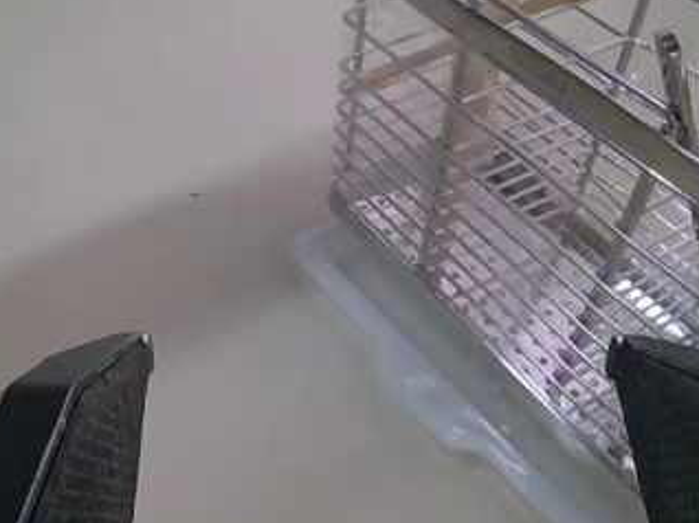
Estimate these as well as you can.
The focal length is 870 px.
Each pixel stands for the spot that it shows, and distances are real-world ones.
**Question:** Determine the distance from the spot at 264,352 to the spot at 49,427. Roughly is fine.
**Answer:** about 27 cm

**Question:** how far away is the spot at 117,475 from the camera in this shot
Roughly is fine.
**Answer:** about 8 cm

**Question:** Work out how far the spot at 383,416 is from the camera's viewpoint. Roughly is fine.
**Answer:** about 33 cm

